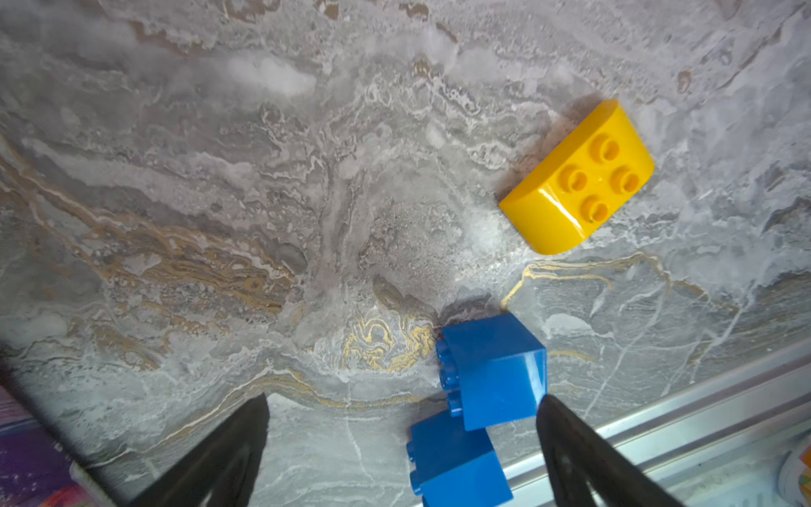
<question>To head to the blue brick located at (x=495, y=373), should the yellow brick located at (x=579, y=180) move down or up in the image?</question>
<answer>Down.</answer>
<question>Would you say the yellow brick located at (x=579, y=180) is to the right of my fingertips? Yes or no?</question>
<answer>Yes.</answer>
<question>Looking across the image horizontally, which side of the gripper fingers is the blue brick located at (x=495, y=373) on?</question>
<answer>Right.</answer>
